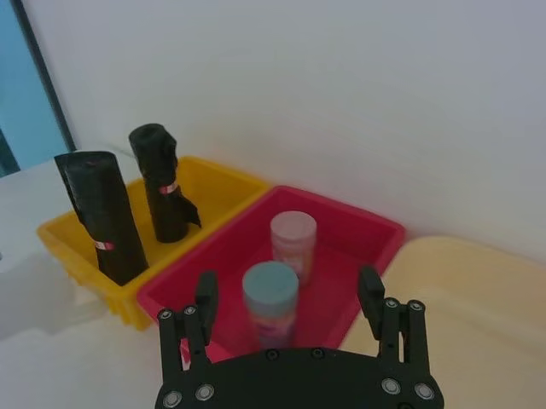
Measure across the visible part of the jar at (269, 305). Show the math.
True size ≈ 4.3 cm
Edges: (246, 305), (296, 305)
Size in pixels = 296 - 246 = 50 px
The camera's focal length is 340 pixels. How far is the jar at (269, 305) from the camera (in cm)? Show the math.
Depth = focal length · true size / size in pixels = 340 · 4.3 / 50 = 29.2 cm
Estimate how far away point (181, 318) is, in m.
0.144
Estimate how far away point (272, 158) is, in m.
0.471
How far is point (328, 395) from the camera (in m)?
0.097
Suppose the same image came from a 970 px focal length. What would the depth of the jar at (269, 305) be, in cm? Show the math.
Depth = focal length · true size / size in pixels = 970 · 4.3 / 50 = 83.4 cm
